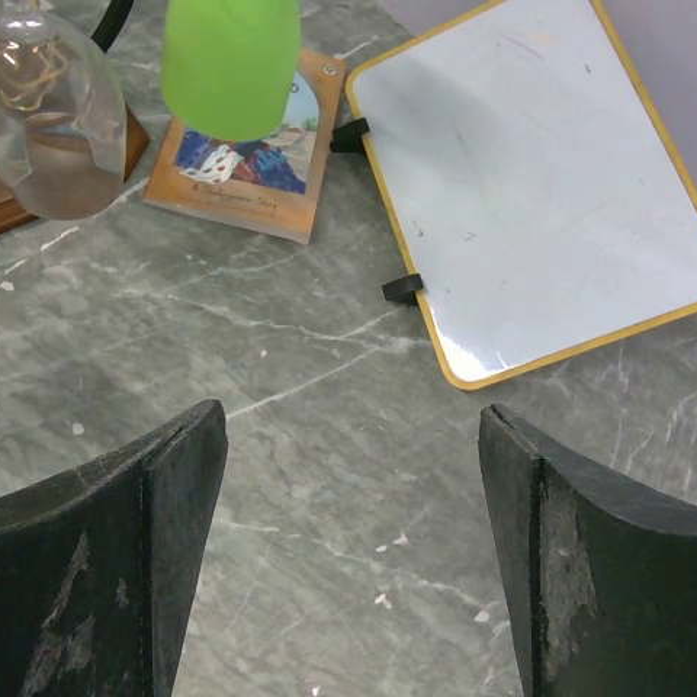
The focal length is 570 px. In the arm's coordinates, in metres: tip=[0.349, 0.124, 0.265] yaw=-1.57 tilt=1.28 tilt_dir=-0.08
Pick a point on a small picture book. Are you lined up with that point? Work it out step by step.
Small picture book: pixel (254, 185)
Spot straight below the gripper: (263, 510)
Gap right in the image ~ -0.029 m
Gap up in the image ~ 0.248 m
Image right, in the arm's axes = (cos(yaw), sin(yaw)) = (cos(-1.57), sin(-1.57)) = (0.001, -1.000)
Image up, in the arm's axes = (-sin(yaw), cos(yaw)) = (1.000, 0.001)
Move = gap right * image right + gap up * image up = -0.029 * (0.001, -1.000) + 0.248 * (1.000, 0.001) = (0.248, 0.029) m
New position = tip + move = (0.349, 0.124) + (0.248, 0.029) = (0.597, 0.153) m
Length of the move = sqrt(0.248**2 + 0.029**2) = 0.250 m
Lined up (within 0.02 m)? 0.250 >= 0.02, so no
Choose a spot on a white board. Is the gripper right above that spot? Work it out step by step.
White board: pixel (555, 235)
Spot straight below the gripper: (263, 510)
Gap right in the image ~ 0.189 m
Gap up in the image ~ 0.194 m
Image right, in the arm's axes = (cos(yaw), sin(yaw)) = (cos(-1.57), sin(-1.57)) = (0.001, -1.000)
Image up, in the arm's axes = (-sin(yaw), cos(yaw)) = (1.000, 0.001)
Move = gap right * image right + gap up * image up = 0.189 * (0.001, -1.000) + 0.194 * (1.000, 0.001) = (0.194, -0.189) m
New position = tip + move = (0.349, 0.124) + (0.194, -0.189) = (0.543, -0.065) m
Length of the move = sqrt(0.194**2 + (-0.189)**2) = 0.271 m
Lined up (within 0.02 m)? 0.271 >= 0.02, so no
